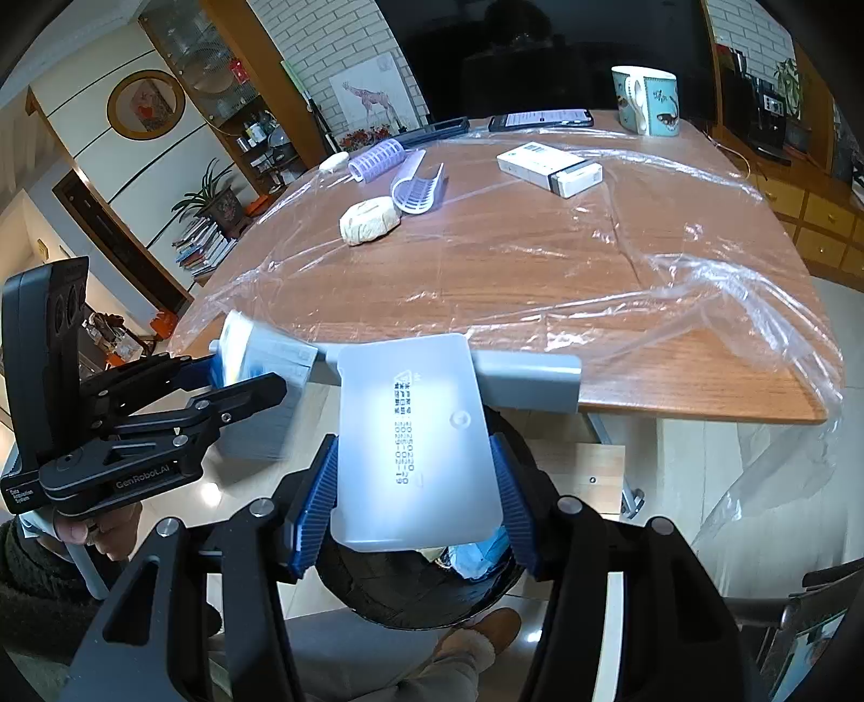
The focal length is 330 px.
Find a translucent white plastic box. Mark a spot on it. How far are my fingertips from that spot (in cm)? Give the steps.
Where the fingertips would meet: pixel (418, 455), depth ~ 12.9 cm
Translucent white plastic box: pixel (416, 443), depth ~ 10.9 cm
Forward = object depth - fingertip depth = 10.9 - 12.9 = -2.0 cm
Right of the fingertips ~ -0.1 cm
Down from the fingertips ~ -1.0 cm
Straight-line distance = sqrt(forward**2 + right**2 + down**2) = sqrt((-2.0)**2 + (-0.1)**2 + (-1.0)**2) = 2.2 cm
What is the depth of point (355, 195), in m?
0.377
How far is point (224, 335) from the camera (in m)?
0.165
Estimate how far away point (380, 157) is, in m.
0.371
